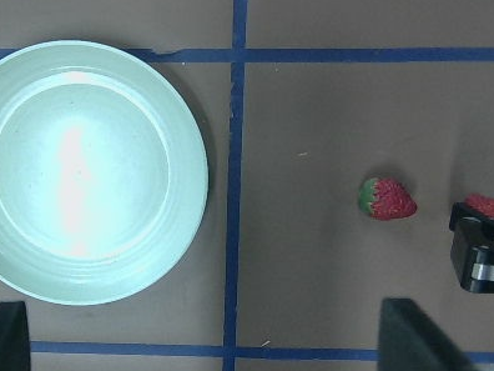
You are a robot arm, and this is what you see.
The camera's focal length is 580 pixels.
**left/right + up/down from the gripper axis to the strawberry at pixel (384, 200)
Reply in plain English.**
The in-plane displacement from the gripper axis to the strawberry at pixel (384, 200) amounts to 142 millimetres to the right and 35 millimetres down.

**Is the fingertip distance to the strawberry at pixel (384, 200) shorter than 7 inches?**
nope

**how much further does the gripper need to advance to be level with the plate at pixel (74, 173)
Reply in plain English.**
Along the gripper's pointing direction, the plate at pixel (74, 173) lies ahead of the fingertips by 284 millimetres.

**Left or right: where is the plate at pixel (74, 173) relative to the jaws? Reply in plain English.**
The side of the gripper that the plate at pixel (74, 173) is on is the left.

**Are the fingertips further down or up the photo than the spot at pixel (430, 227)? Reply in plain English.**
In the photo, the fingertips appear further down.

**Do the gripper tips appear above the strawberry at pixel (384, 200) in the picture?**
Nope.

